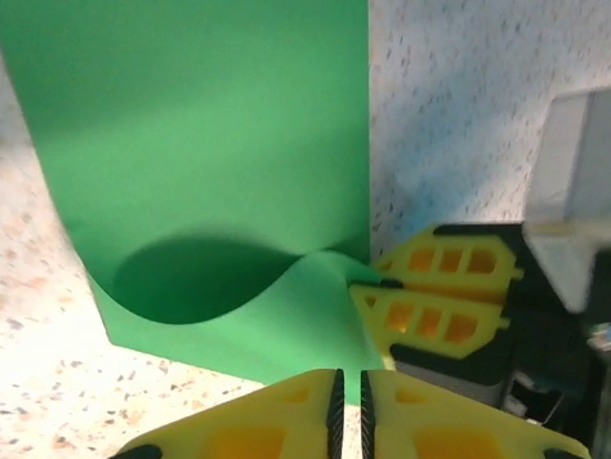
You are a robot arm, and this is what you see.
Given 0.12m, is the spot at pixel (404, 446) nearer the camera than that? Write 1 for yes and 0 for no.
1

distance camera the spot at pixel (404, 271)
(Unit: metres) Just the number.
0.18

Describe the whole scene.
A green sheet lies on a pale speckled surface, with a raised, curling fold near its lower end. A yellow and black gripper at the right is at the sheet's edge by the fold. The tips of another yellow and black gripper show at the bottom of the view.

Is it the case that the spot at pixel (438, 141) is closer to the camera than the sheet seen at (191, 94)? Write 1 for yes and 0 for no.
0

How far back from the lens is the spot at pixel (575, 79)? (Unit: metres) Just the number.
0.25

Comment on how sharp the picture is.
Somewhat soft and blurry.

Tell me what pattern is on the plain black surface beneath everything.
The surface is pale and speckled, not plain black.

